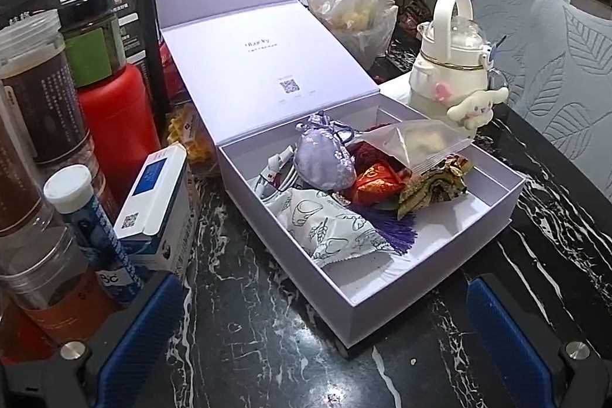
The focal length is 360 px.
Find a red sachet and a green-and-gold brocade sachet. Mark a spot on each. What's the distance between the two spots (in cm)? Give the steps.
Red sachet: pixel (378, 178), depth ≈ 33.6 cm
Green-and-gold brocade sachet: pixel (435, 182), depth ≈ 32.7 cm
Difference in the image plane ≈ 5.3 cm
Depth difference = 33.6 - 32.7 = 0.9 cm
Distance = √(difference in the image plane² + depth difference²) = √(5.3² + 0.9²) = 5.4 cm
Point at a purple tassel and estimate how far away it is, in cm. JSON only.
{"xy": [396, 235], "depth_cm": 32.1}
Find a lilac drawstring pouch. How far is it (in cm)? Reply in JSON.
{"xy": [323, 156], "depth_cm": 31.6}
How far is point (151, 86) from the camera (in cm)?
40.8
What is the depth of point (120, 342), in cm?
7.2
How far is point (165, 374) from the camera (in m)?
0.220
